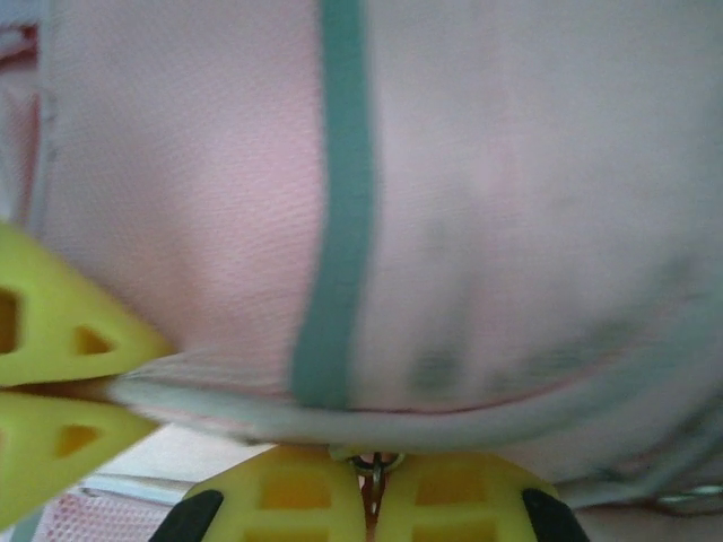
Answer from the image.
**Question:** the depth at the spot at x=586, y=300?
**Answer:** 3.2 inches

**Question:** how far apart the spot at x=441, y=163 and the spot at x=271, y=420
**Answer:** 2.1 inches

**Question:** Based on this photo, what's the distance between the spot at x=586, y=300 and the spot at x=534, y=307?
**Answer:** 0.4 inches

**Question:** what's the real distance the spot at x=67, y=460 to the spot at x=33, y=482
**Answer:** 0.2 inches

**Question:** Guess how far the spot at x=67, y=460 is from the lens.
**Answer:** 2.7 inches

**Question:** the spot at x=121, y=355 further than 6 inches from cam
Yes or no?
**Answer:** no

**Question:** Is the spot at x=33, y=482 in excess of 1 inch from the lens? Yes or no?
**Answer:** yes

